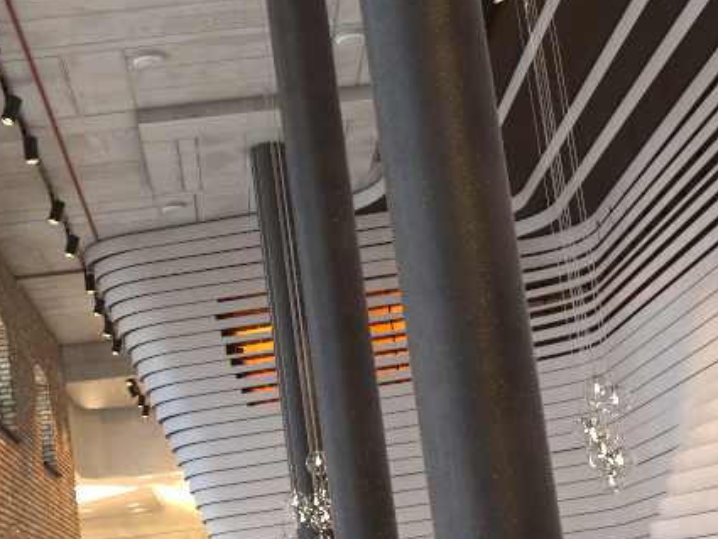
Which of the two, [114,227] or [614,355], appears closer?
[614,355]

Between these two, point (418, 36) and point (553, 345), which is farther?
point (553, 345)

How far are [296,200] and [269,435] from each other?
27.9ft

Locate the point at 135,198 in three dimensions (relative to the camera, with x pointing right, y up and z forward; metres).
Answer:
(-2.45, 0.77, 16.35)

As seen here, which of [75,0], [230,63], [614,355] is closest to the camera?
[75,0]

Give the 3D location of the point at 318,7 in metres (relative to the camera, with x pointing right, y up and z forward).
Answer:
(-0.26, 1.61, 9.35)

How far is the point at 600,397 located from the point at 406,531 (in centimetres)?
883

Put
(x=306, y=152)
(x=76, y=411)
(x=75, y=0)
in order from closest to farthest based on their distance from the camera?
(x=306, y=152) → (x=75, y=0) → (x=76, y=411)

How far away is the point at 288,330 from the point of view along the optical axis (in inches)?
561

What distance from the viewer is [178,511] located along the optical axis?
1473 inches

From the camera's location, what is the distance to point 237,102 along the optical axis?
13808mm

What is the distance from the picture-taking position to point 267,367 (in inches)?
681

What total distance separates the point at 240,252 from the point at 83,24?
6078 millimetres

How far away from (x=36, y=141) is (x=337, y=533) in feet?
21.0

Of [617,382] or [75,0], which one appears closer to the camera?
[75,0]

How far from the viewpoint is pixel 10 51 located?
1204cm

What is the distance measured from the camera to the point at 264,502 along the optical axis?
17190 mm

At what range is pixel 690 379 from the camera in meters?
13.3

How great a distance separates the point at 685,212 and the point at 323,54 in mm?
4878

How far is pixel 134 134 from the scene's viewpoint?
47.1ft

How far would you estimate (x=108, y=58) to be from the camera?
40.9ft

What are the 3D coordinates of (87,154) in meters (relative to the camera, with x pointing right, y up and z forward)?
(-2.69, 1.13, 14.71)

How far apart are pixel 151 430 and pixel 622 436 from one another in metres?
15.8
